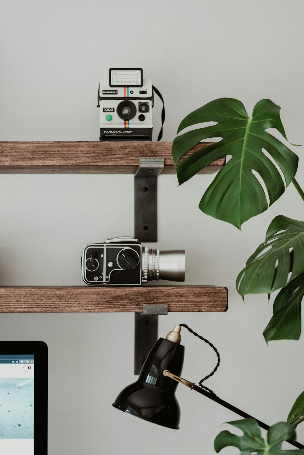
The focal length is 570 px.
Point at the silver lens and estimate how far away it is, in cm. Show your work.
Position in the image: (163, 264)
Endpoints: (142, 263), (184, 266)
Size in the image = √((184 − 142)² + (266 − 263)²) = 42 px
True size ≈ 7.5 cm
Depth = focal length × true size ÷ size in the image = 570 × 7.5 ÷ 42 = 101.8 cm
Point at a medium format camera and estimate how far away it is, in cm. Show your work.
Position in the image: (129, 263)
Endpoints: (82, 261), (184, 265)
Size in the image = √((184 − 82)² + (265 − 261)²) = 102 px
True size ≈ 18.1 cm
Depth = focal length × true size ÷ size in the image = 570 × 18.1 ÷ 102 = 101.1 cm
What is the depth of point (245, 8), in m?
1.18
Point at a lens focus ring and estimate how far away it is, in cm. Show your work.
Position in the image: (145, 264)
Endpoints: (145, 282), (146, 246)
Size in the image = √((146 − 145)² + (282 − 246)²) = 36 px
True size ≈ 6.4 cm
Depth = focal length × true size ÷ size in the image = 570 × 6.4 ÷ 36 = 101.3 cm
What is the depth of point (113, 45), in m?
1.17
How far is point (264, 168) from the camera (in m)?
0.91
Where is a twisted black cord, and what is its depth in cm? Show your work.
Position in the image: (215, 351)
Endpoints: (184, 324), (215, 396)
Size in the image = √((215 − 184)² + (396 − 324)²) = 78 px
True size ≈ 13.2 cm
Depth = focal length × true size ÷ size in the image = 570 × 13.2 ÷ 78 = 96.5 cm
